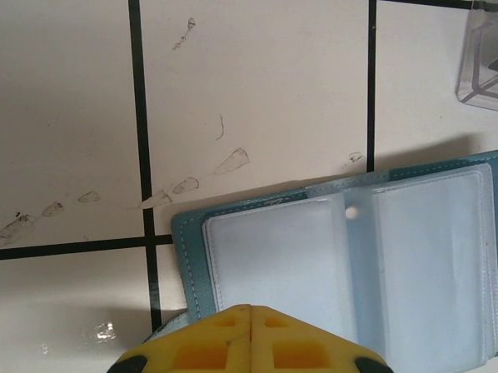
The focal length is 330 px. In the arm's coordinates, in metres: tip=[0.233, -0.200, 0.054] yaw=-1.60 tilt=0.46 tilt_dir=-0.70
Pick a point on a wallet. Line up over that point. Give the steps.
Wallet: pixel (392, 260)
Spot straight below the gripper: (217, 273)
Error right in the image: about 0.079 m
Error up in the image: about 0.001 m
Image right, in the arm's axes = (cos(yaw), sin(yaw)) = (cos(-1.60), sin(-1.60)) = (-0.029, -1.000)
Image up, in the arm's axes = (-sin(yaw), cos(yaw)) = (1.000, -0.029)
Move = error right * image right + error up * image up = 0.079 * (-0.029, -1.000) + 0.001 * (1.000, -0.029) = (-0.001, -0.079) m
Goal = tip + move = (0.233, -0.200) + (-0.001, -0.079) = (0.232, -0.279) m
Distance to move = sqrt((-0.001)^2 + (-0.079)^2) = 0.079 m
Lined up before moving (within 0.02 m)? 0.079 >= 0.02, so no
